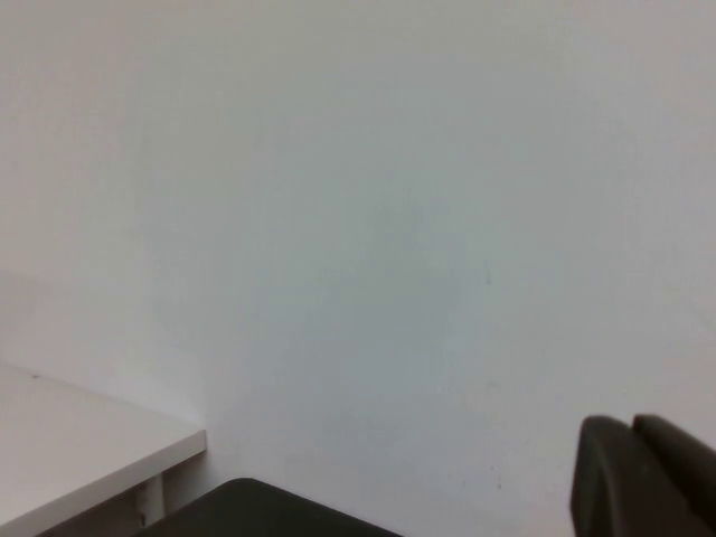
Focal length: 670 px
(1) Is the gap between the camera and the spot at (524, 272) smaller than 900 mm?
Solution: yep
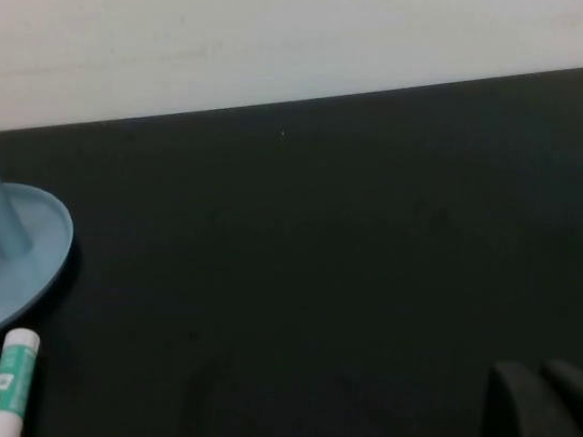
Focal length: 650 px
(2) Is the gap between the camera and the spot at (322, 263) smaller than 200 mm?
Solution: nope
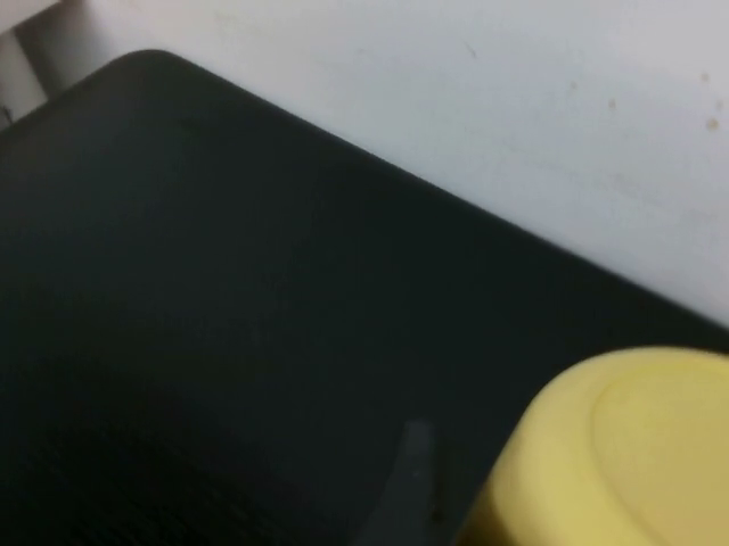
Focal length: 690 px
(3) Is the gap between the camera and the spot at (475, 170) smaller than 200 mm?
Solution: nope
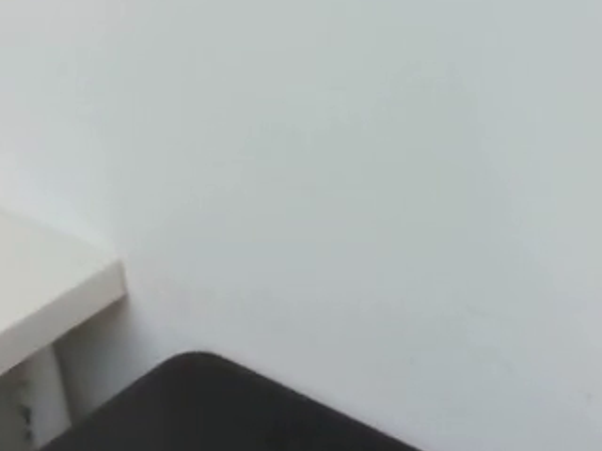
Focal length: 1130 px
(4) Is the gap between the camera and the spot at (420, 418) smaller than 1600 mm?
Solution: yep
